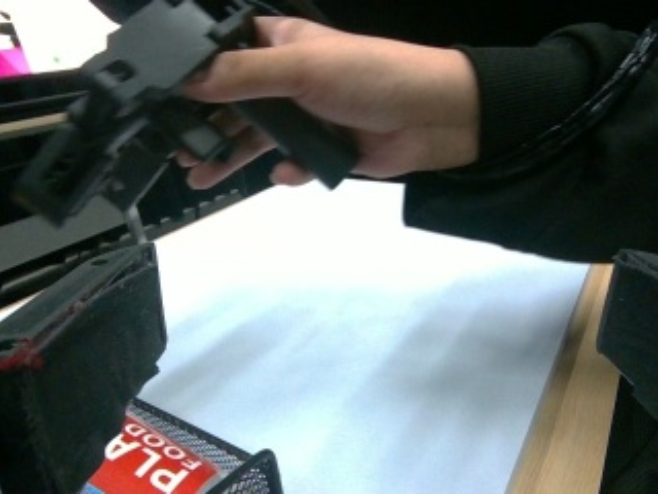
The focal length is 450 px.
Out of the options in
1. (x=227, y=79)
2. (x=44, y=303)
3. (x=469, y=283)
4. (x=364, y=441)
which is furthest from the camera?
(x=469, y=283)

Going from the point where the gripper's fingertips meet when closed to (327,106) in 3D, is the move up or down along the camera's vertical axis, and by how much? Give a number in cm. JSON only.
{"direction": "up", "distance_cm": 7.3}

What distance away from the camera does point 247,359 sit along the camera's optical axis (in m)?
0.354

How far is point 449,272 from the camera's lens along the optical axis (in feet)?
1.444

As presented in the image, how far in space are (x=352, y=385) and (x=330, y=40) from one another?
22.2 centimetres

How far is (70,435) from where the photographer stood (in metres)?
0.065

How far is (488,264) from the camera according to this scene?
0.448m

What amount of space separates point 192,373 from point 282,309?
102mm

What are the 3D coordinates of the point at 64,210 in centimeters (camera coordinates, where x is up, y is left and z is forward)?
(1.5, 11.1, 18.9)

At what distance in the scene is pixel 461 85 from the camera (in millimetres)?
211

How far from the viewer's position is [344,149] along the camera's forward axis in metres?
0.237

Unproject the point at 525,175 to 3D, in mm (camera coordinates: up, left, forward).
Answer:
(37, -103, 230)

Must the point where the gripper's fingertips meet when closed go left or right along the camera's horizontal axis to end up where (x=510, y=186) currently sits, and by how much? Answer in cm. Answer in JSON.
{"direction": "right", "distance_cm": 8.4}

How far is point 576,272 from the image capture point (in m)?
0.411

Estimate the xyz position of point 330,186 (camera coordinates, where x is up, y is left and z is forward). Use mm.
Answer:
(33, -1, 245)

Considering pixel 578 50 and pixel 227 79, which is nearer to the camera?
pixel 227 79

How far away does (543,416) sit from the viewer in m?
0.268

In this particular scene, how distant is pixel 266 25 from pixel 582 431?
283 mm

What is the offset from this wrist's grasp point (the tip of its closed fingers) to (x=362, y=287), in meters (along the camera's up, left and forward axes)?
(-0.031, -0.021, 0.322)

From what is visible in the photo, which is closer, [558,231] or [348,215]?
[558,231]

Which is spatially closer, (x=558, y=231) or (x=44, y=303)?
(x=44, y=303)

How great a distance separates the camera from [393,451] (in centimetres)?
25.9

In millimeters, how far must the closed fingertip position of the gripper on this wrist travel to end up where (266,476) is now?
111

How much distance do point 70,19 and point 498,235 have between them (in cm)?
206.2

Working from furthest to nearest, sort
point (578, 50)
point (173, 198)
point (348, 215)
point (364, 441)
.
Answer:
point (173, 198)
point (348, 215)
point (364, 441)
point (578, 50)

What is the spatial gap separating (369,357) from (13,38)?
198.4 cm

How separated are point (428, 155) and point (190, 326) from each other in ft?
0.912
